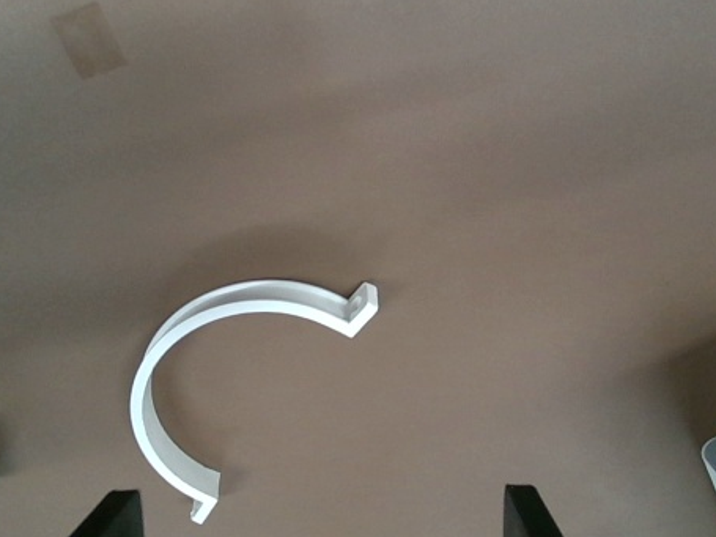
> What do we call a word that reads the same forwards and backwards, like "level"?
A word that reads the same in both directions is called a palindrome.
> The surface at <391, 452> vs the spot seen at <162, 342>, which is nearer the lens?
spot seen at <162, 342>
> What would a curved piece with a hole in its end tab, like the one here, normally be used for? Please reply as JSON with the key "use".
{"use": "probably holding or clamping something round, such as a pipe, though its exact purpose isn't certain"}
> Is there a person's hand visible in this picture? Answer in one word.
No
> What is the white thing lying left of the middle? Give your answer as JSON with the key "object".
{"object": "a C-shaped curved band with a small tab at each end, possibly half of a pipe clamp"}
